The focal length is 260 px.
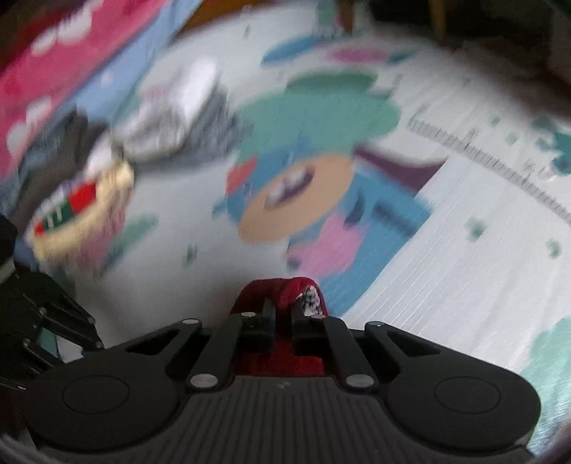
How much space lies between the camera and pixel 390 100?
1.262 ft

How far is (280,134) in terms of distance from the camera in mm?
409

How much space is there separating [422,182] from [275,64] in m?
0.61

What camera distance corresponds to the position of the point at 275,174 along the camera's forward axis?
1.166 ft

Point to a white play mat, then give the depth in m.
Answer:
(446, 257), 0.218 m

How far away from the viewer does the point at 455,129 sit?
0.998 ft

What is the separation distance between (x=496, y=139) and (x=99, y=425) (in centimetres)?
46.4

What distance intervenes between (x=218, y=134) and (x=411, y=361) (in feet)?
1.29

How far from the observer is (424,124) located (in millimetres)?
327

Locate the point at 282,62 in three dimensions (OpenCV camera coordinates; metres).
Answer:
(0.008, -0.512, 0.639)

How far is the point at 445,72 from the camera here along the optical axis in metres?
0.40

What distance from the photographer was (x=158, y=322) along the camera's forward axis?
27.7 cm

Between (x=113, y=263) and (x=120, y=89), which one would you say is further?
(x=120, y=89)

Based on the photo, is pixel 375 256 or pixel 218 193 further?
pixel 218 193

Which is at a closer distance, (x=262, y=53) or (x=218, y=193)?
(x=218, y=193)

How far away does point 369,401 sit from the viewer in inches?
1.90

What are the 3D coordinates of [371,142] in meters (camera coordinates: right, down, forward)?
(0.127, -0.137, 0.335)

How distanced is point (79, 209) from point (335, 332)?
48.4cm
